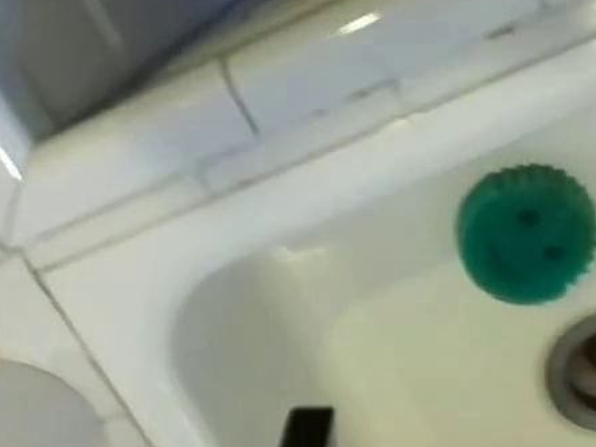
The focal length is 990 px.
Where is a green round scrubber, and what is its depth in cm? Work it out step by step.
Position in the image: (528, 233)
Opposite edges: (527, 163), (527, 304)
Size in the image = 304 − 163 = 141 px
Real size ≈ 10.3 cm
Distance from the camera = focal length × real size ÷ size in the image = 990 × 10.3 ÷ 141 = 72.3 cm
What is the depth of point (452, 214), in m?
0.726
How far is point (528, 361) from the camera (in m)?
0.790
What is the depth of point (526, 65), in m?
0.483
